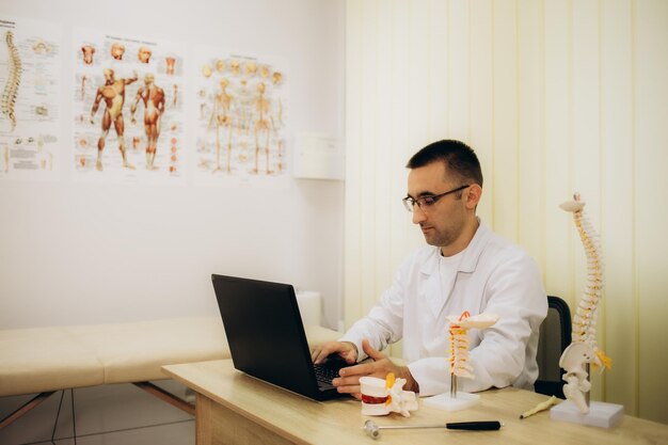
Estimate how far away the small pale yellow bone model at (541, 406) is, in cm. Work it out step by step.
Endpoints: (520, 419), (558, 398)
Actual size ≈ 9.3 cm
Apparent size = √((558 − 520)² + (419 − 398)²) = 43 px
Focal length ≈ 590 px
Depth = focal length × actual size / apparent size = 590 × 9.3 / 43 = 127.6 cm
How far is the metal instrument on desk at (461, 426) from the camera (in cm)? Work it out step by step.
Endpoints: (363, 429), (500, 429)
Actual size ≈ 26.0 cm
Apparent size = 500 − 363 = 137 px
Depth = focal length × actual size / apparent size = 590 × 26.0 / 137 = 112.0 cm
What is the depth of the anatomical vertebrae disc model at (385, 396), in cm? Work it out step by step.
Endpoints: (360, 396), (417, 396)
Actual size ≈ 11.5 cm
Apparent size = 417 − 360 = 57 px
Depth = focal length × actual size / apparent size = 590 × 11.5 / 57 = 119.0 cm
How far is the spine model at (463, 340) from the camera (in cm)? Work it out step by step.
Endpoints: (468, 311), (468, 378)
Actual size ≈ 14.6 cm
Apparent size = 378 − 311 = 67 px
Depth = focal length × actual size / apparent size = 590 × 14.6 / 67 = 128.6 cm
